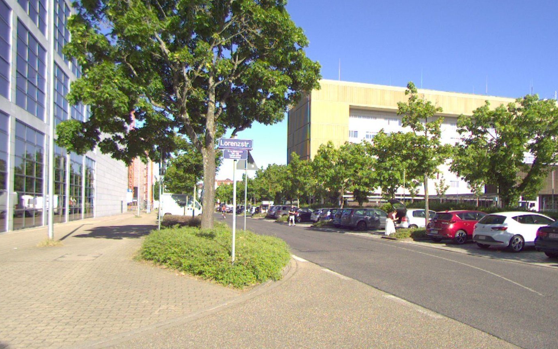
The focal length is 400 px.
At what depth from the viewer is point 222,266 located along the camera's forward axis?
769 cm

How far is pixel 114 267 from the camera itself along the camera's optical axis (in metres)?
8.12

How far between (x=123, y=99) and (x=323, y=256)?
270 inches

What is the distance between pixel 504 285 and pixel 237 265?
532 centimetres

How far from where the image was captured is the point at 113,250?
10443 mm

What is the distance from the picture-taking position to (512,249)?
47.9ft

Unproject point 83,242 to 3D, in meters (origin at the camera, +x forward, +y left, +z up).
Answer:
(12.97, 6.48, -2.14)

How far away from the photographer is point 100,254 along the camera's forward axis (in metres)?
9.70

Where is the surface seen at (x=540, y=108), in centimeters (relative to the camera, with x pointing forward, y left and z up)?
(2534, -1634, 392)

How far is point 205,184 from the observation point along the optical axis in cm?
1283

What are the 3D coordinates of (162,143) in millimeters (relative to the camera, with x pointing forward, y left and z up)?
(14958, 4375, 1095)

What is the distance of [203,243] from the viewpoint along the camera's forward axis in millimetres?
8960

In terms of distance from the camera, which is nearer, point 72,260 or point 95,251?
point 72,260

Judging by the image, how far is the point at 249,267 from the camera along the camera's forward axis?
8039 mm

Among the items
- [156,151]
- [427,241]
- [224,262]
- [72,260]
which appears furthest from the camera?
[427,241]

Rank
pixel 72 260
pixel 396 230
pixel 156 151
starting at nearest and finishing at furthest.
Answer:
pixel 72 260 → pixel 156 151 → pixel 396 230

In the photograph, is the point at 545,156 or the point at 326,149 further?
the point at 326,149

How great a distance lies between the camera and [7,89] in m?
18.7

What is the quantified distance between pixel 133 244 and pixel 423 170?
15209 millimetres

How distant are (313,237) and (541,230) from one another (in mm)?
8706

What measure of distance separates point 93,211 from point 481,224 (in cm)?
3478

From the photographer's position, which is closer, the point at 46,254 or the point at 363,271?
the point at 363,271

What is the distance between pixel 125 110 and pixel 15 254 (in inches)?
197
